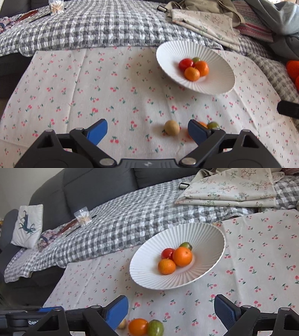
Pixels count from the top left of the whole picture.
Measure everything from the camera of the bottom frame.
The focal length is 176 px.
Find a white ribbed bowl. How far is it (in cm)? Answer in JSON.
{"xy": [209, 236], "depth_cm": 39.0}
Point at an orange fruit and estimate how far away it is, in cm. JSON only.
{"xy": [137, 327], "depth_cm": 27.7}
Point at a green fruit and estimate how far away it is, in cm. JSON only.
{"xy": [155, 329], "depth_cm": 26.2}
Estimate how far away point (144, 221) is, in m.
0.543
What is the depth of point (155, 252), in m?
0.434
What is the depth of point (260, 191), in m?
0.432
